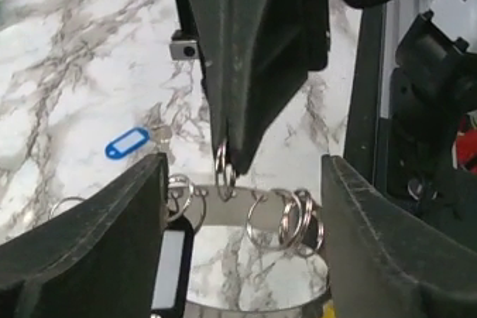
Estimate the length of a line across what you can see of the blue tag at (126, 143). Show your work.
Physical size: about 4.7 cm
Edges: (107, 156), (146, 130)
Size in the image = sqrt((146 - 107)^2 + (156 - 130)^2) = 47 px
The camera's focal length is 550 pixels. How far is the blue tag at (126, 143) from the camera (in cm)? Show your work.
Depth = focal length * physical size / size in the image = 550 * 4.7 / 47 = 55.0 cm
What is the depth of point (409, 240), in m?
0.087
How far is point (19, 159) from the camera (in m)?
0.530
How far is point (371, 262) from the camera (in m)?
0.081
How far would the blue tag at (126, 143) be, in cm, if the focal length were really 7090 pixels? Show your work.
Depth = focal length * physical size / size in the image = 7090 * 4.7 / 47 = 709.0 cm
